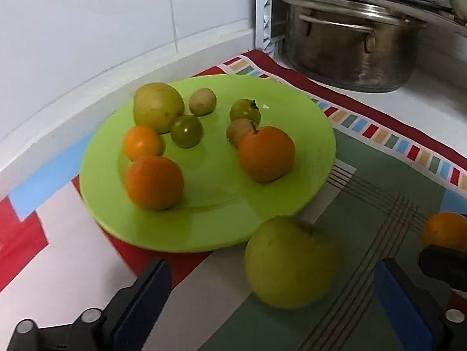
Pick the farther one: the lime-green plate or the large green apple located at 292,265. Answer: lime-green plate
how far is it the large green apple located at 292,265 to the lime-green plate located at 223,205
(in mm) Digits only. Answer: 79
Give your best guess for how wide the large green apple located at 292,265 is. (in mm) Digits only. Answer: 45
